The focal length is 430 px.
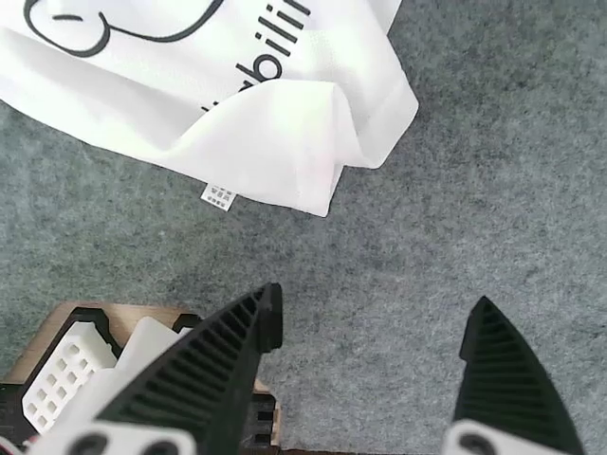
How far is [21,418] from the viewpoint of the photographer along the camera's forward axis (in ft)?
0.771

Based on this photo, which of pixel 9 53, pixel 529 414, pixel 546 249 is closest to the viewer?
pixel 529 414

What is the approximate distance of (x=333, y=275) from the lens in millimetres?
235

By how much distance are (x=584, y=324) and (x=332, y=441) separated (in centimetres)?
17.1

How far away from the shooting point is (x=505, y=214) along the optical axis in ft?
0.764

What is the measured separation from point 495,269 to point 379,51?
138 millimetres

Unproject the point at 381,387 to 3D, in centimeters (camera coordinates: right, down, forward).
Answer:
(4.2, 9.7, 26.2)

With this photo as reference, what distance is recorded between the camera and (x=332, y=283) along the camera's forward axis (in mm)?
237

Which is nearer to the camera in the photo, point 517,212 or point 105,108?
point 105,108

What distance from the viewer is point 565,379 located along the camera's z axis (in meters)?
0.273

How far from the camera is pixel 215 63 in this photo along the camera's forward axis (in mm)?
191

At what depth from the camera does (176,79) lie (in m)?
0.192

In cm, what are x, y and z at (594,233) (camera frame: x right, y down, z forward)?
(15.8, 0.3, 24.1)

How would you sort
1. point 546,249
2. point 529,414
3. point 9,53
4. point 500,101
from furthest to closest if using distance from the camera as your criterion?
point 546,249
point 500,101
point 9,53
point 529,414

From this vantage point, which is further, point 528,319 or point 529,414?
point 528,319

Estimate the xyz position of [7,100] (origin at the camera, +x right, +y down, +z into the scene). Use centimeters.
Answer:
(-13.7, -5.7, 19.1)

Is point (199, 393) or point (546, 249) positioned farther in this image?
point (546, 249)

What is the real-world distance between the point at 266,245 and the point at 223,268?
0.026 metres

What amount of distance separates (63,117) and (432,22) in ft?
0.568

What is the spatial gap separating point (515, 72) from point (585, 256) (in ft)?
0.376

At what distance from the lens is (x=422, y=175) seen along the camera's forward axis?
22.2 cm

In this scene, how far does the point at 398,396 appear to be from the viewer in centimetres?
26.6

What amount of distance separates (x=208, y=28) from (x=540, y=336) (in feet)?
0.818
